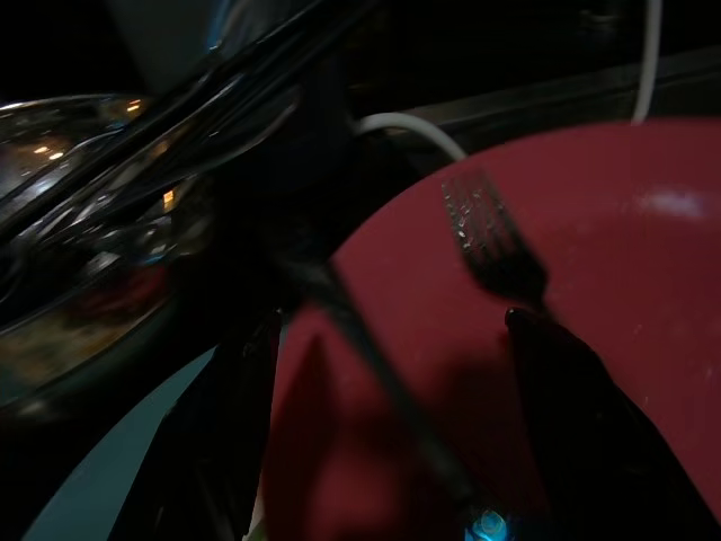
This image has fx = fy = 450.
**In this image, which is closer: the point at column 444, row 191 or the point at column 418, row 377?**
the point at column 418, row 377

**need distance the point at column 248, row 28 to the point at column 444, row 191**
about 10.1cm

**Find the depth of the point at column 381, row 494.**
about 11.2cm

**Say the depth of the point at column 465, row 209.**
about 16.5cm

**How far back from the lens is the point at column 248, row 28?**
about 17.5cm

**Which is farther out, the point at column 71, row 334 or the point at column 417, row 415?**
the point at column 71, row 334

